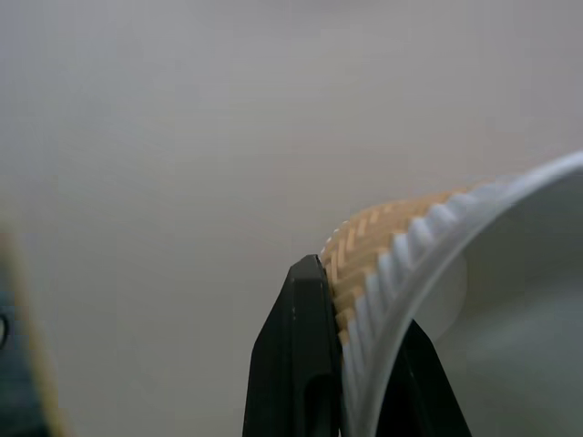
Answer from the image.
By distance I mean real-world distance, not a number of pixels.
the point at <322, 262> to the point at <357, 291> straight line: 0.034 m
the point at <330, 353> depth value: 0.062 m
range to the point at <322, 262>: 0.101 m
the point at <303, 295> distance from viewpoint: 0.072 m
distance the point at <423, 388> to the point at <288, 299>: 0.028 m
measured depth of the point at <357, 291>: 0.068 m
